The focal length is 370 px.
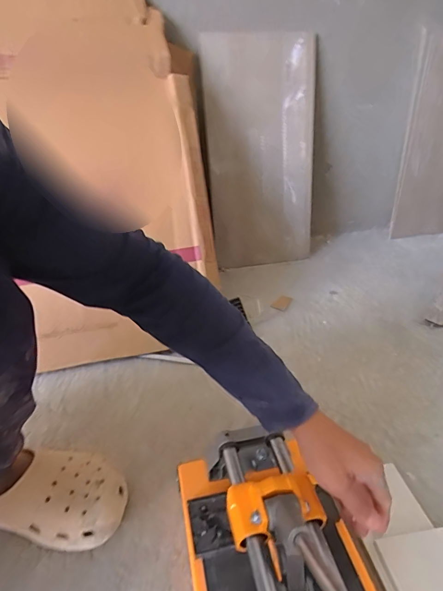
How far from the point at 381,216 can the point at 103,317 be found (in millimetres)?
1002

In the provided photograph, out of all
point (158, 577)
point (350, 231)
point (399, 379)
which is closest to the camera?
point (158, 577)

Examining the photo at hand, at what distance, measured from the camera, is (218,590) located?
1.329ft

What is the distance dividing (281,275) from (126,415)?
621 millimetres

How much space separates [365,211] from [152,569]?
1187mm

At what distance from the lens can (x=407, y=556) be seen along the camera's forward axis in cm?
45.3

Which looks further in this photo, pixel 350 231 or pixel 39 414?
pixel 350 231

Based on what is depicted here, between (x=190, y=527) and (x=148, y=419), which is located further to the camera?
(x=148, y=419)

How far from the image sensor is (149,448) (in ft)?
1.95

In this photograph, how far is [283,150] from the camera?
0.99 m

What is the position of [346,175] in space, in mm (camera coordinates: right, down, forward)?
(422, -403, 1230)

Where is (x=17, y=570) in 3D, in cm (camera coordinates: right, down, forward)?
(-25.4, 34.2, 45.5)

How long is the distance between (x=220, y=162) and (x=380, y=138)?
1.680 feet

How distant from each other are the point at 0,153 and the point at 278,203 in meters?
0.90

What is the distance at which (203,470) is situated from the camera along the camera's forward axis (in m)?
0.52

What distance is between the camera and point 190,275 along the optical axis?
398mm

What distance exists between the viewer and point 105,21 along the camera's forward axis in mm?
824

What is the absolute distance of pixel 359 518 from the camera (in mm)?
368

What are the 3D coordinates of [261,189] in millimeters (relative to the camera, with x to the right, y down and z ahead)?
(114, -297, 1031)

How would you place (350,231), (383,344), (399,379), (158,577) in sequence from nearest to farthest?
(158,577), (399,379), (383,344), (350,231)

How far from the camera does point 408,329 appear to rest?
0.85 metres

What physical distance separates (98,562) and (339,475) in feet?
1.08

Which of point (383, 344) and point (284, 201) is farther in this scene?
point (284, 201)
